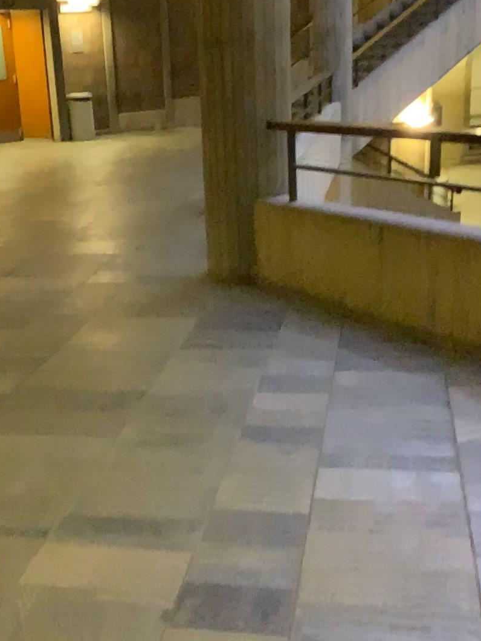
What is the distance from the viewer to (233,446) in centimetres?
344

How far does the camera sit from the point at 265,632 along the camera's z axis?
2.33m

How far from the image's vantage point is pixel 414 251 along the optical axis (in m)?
4.58

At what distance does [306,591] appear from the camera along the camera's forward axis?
2499 mm

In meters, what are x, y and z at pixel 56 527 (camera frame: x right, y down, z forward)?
(-0.56, 0.63, 2.88)

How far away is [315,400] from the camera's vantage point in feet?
12.6

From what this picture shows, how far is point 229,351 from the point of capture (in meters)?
4.50

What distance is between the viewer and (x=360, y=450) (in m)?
3.36

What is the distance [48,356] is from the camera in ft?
14.6

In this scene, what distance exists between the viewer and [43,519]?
2.94 meters
